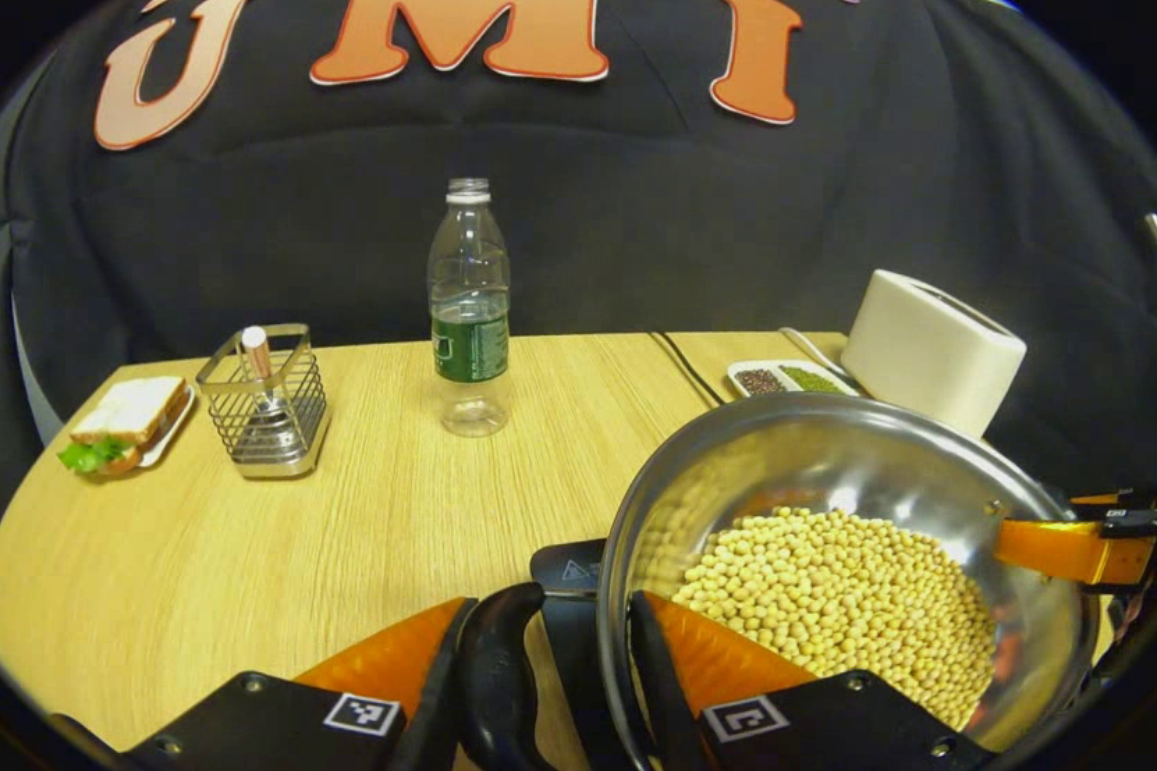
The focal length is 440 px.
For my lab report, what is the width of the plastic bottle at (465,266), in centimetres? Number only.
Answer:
6.1
